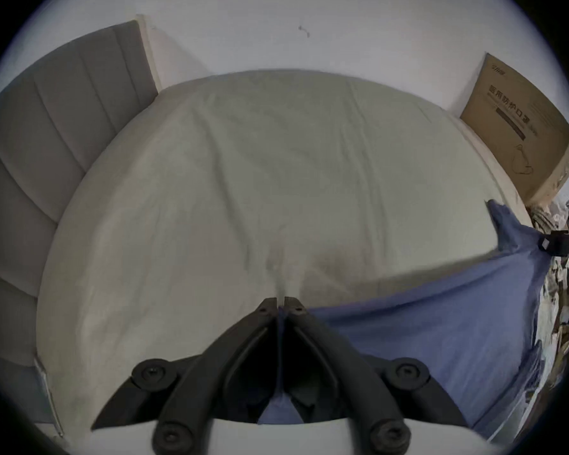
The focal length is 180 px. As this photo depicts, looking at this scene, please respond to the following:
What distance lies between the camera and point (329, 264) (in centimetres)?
16.4

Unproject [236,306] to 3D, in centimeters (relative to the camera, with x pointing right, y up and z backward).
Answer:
(-4.1, -6.8, -14.3)

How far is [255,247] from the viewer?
0.557ft

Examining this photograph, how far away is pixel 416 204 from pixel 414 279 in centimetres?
10.8

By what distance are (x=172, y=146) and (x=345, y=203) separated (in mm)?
291

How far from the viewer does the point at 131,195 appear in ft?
0.66

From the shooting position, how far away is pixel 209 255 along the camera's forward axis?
164 millimetres

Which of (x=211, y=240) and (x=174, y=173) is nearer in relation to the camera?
(x=211, y=240)

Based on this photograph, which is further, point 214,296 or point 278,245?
point 278,245

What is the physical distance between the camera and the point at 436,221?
193mm

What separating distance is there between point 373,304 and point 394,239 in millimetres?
77

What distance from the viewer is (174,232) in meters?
0.17

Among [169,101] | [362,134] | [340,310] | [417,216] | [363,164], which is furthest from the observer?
[169,101]

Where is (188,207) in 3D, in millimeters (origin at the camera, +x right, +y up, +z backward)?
(-111, 23, -191)

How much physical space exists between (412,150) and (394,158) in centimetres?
7.7

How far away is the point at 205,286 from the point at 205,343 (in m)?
0.05

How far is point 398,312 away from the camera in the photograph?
14.3cm

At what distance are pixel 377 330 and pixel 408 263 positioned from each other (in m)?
0.08

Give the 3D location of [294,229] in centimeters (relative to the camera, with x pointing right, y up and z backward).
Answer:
(1.0, -0.2, -18.1)

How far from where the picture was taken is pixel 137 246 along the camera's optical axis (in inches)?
6.48

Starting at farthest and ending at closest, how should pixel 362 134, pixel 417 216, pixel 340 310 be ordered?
pixel 362 134 → pixel 417 216 → pixel 340 310

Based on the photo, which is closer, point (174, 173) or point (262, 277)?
point (262, 277)

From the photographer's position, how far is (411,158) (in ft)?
0.84
